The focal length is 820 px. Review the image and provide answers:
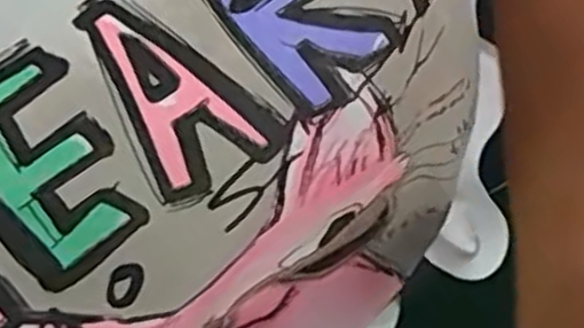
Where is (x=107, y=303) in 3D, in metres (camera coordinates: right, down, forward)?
(-0.043, 0.033, 0.213)

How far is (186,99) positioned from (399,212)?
135 mm

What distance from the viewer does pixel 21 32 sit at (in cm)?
19.5

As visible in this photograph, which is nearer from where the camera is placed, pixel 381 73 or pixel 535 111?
pixel 381 73

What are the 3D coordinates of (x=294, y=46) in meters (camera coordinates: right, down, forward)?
(0.001, -0.027, 0.193)

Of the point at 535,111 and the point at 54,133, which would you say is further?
the point at 535,111

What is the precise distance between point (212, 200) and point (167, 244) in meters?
0.016

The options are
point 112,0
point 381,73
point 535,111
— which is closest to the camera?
point 112,0

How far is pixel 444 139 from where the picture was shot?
0.281 m

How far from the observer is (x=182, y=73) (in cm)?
19.6

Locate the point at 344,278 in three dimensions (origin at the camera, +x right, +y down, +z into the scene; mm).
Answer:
(21, 45, 331)

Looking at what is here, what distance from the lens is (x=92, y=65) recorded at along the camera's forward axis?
0.199 meters

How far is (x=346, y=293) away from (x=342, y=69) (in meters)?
0.158

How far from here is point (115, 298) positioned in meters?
0.213

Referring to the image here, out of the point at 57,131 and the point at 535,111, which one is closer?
the point at 57,131

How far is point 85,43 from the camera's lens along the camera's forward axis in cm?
19.6

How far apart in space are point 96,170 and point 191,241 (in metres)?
0.028

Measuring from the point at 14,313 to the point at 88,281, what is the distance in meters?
0.016

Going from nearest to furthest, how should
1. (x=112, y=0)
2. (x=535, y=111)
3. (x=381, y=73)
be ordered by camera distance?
(x=112, y=0) → (x=381, y=73) → (x=535, y=111)

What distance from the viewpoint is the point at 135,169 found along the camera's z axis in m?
0.207

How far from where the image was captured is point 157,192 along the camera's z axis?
0.209 metres

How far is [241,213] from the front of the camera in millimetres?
212

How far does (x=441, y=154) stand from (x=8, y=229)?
14.3cm
